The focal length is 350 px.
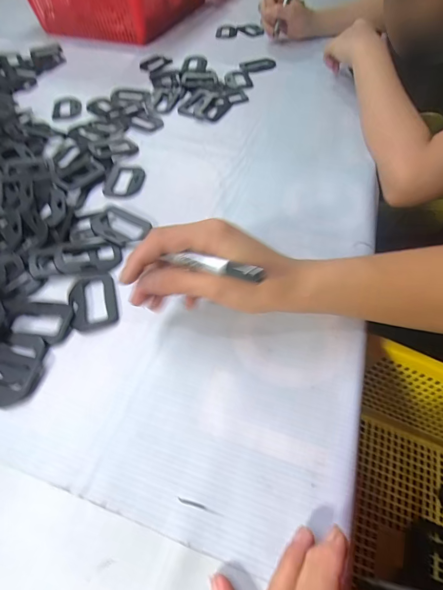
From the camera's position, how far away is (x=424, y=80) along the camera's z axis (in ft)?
2.451

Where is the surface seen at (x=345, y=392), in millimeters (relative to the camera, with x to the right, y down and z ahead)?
(92, 72, 262)

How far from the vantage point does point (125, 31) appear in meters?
0.673

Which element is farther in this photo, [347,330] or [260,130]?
[260,130]

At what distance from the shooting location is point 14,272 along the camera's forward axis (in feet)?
1.085

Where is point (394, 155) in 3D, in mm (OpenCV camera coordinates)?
(204, -165, 419)

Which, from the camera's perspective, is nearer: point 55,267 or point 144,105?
point 55,267

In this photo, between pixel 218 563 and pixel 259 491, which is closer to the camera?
pixel 218 563

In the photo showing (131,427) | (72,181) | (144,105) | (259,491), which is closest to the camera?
(259,491)

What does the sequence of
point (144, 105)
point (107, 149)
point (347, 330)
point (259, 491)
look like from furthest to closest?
1. point (144, 105)
2. point (107, 149)
3. point (347, 330)
4. point (259, 491)

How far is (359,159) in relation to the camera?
17.03 inches

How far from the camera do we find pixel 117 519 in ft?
0.716

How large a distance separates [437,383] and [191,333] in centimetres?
23.6

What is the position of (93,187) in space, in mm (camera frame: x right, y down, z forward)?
(-153, -129, 422)

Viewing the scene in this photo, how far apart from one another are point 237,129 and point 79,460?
0.441 meters

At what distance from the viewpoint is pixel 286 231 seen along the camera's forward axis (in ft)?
1.220

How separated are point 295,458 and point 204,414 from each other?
0.069m

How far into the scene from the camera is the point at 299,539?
0.639ft

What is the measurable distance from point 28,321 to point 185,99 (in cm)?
42.1

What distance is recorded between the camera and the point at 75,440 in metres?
0.249

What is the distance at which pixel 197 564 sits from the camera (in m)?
0.203

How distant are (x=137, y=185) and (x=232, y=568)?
0.379 meters

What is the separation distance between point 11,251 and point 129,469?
238mm
